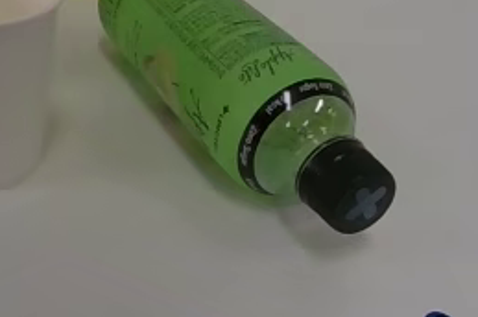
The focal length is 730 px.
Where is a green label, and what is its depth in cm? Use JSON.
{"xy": [226, 70], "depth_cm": 30.2}
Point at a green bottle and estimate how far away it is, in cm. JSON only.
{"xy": [268, 113], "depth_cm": 28.4}
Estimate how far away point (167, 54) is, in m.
0.339
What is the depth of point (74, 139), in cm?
35.1
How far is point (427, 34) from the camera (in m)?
0.489
